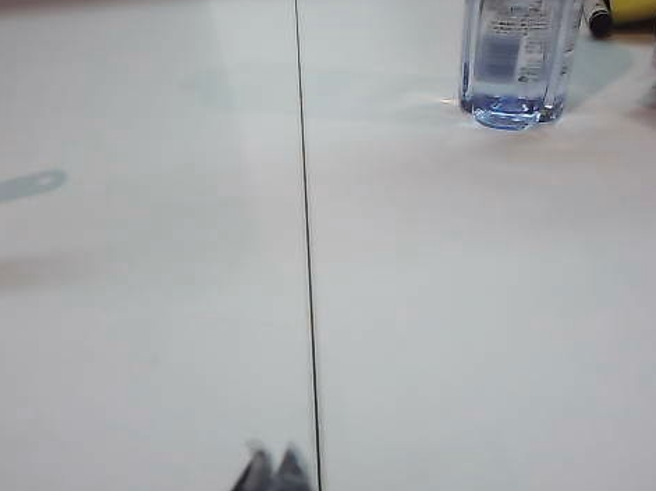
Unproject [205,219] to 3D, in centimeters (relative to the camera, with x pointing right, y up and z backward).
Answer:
(-6.1, 1.3, -31.8)

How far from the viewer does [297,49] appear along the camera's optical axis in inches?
17.93

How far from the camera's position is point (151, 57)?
1.526 ft

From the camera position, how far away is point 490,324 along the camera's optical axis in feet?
0.825

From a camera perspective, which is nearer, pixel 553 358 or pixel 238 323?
pixel 553 358

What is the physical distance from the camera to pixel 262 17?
0.505m

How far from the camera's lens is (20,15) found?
0.546 m

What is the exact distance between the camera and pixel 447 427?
0.220 m

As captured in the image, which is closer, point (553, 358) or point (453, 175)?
point (553, 358)

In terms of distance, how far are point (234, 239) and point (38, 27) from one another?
344 mm

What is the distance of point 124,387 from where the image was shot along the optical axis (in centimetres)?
24.6

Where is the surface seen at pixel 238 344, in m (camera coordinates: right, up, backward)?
(-0.036, -0.039, -0.256)

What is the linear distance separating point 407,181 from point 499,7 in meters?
0.102

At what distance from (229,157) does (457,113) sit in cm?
13.7

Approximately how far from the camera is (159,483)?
0.215 meters

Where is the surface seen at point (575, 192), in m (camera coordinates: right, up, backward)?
(0.121, 0.026, -0.307)

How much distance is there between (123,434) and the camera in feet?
0.756

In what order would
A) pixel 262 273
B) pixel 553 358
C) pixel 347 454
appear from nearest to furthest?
pixel 347 454, pixel 553 358, pixel 262 273

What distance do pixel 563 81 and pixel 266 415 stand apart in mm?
239

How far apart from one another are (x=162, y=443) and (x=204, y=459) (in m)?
0.017

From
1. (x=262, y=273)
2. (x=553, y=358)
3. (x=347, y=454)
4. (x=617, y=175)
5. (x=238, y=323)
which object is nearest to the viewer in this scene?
(x=347, y=454)

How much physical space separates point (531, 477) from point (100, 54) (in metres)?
0.418

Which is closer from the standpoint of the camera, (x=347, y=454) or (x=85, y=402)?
(x=347, y=454)
